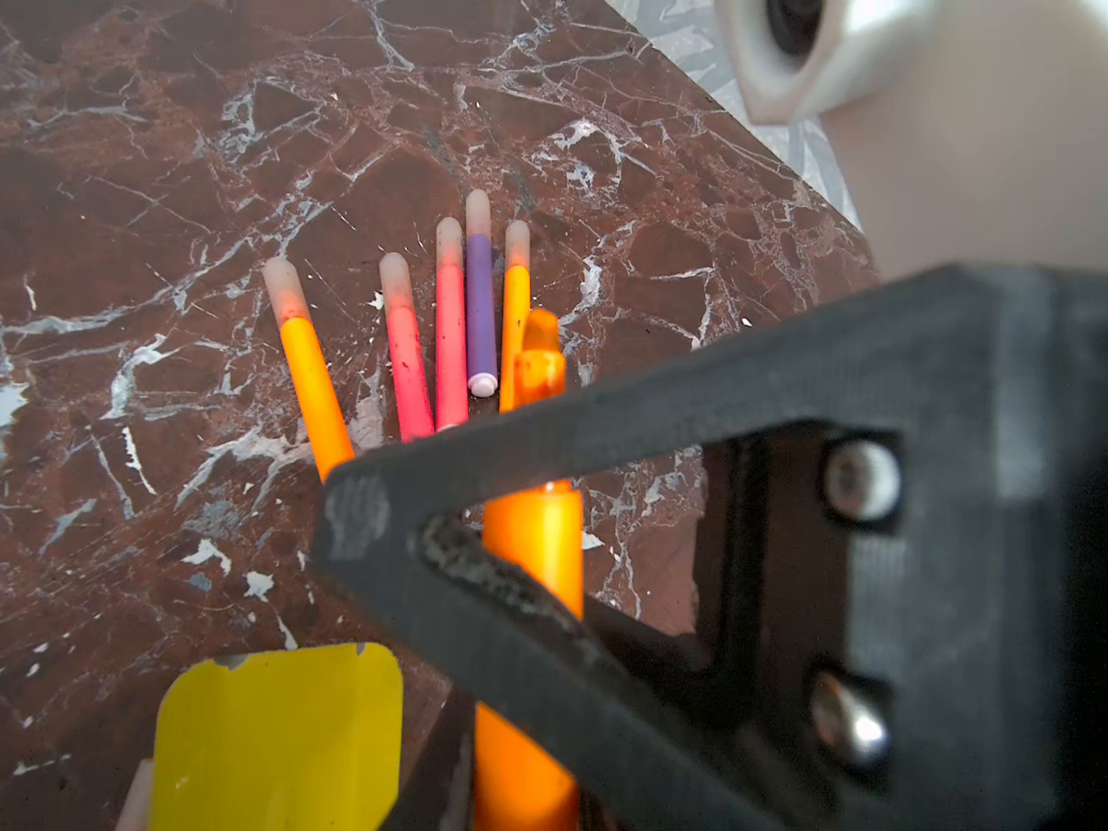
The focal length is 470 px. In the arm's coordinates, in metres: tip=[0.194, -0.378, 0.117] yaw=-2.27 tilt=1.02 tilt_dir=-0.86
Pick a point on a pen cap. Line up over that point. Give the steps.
Pen cap: at (279, 272)
Spot straight below the gripper: (456, 697)
Error right in the image ≈ -0.104 m
Error up in the image ≈ 0.171 m
Image right, in the arm's axes = (cos(yaw), sin(yaw)) = (cos(-2.27), sin(-2.27)) = (-0.644, -0.765)
Image up, in the arm's axes = (-sin(yaw), cos(yaw)) = (0.765, -0.644)
Move = error right * image right + error up * image up = -0.104 * (-0.644, -0.765) + 0.171 * (0.765, -0.644) = (0.198, -0.031) m
Goal = tip + move = (0.194, -0.378) + (0.198, -0.031) = (0.392, -0.409) m
Length of the move = sqrt(0.198^2 + (-0.031)^2) = 0.200 m
Lined up before the move (within 0.02 m)? 0.200 >= 0.02, so no
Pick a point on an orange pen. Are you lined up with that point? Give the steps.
Orange pen: at (316, 393)
Spot straight below the gripper: (456, 697)
Error right in the image ≈ -0.073 m
Error up in the image ≈ 0.111 m
Image right, in the arm's axes = (cos(yaw), sin(yaw)) = (cos(-2.27), sin(-2.27)) = (-0.644, -0.765)
Image up, in the arm's axes = (-sin(yaw), cos(yaw)) = (0.765, -0.644)
Move = error right * image right + error up * image up = -0.073 * (-0.644, -0.765) + 0.111 * (0.765, -0.644) = (0.132, -0.016) m
Goal = tip + move = (0.194, -0.378) + (0.132, -0.016) = (0.326, -0.394) m
Length of the move = sqrt(0.132^2 + (-0.016)^2) = 0.133 m
Lined up (within 0.02 m)? 0.133 >= 0.02, so no
